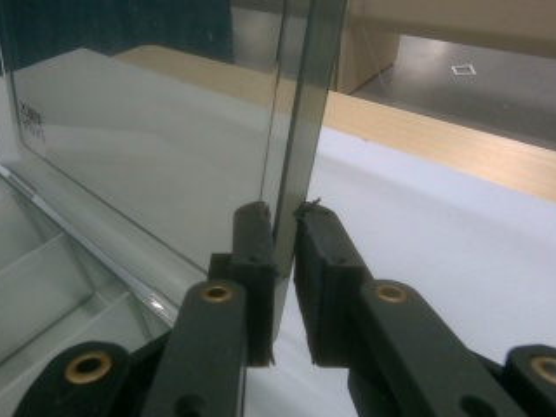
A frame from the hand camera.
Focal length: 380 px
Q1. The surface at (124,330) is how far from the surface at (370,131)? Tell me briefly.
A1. Straight line: 26.4 centimeters.

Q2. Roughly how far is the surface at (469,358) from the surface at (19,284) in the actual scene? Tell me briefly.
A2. Roughly 15.8 centimeters.

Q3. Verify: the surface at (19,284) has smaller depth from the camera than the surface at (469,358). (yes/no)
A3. no

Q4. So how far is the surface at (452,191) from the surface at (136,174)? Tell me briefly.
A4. Looks like 18.4 centimeters.

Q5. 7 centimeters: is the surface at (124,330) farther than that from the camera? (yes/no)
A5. yes

